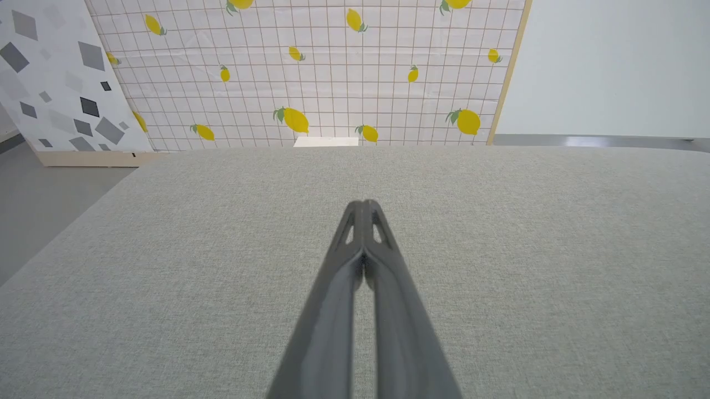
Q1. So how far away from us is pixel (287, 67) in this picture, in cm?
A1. 84.1 cm

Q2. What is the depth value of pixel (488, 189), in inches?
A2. 13.3 in

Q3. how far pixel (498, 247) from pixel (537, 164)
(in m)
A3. 0.202 m

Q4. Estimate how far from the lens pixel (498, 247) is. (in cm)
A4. 26.2 cm

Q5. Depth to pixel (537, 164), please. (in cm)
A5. 39.0 cm

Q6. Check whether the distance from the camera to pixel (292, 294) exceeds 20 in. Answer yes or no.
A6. no

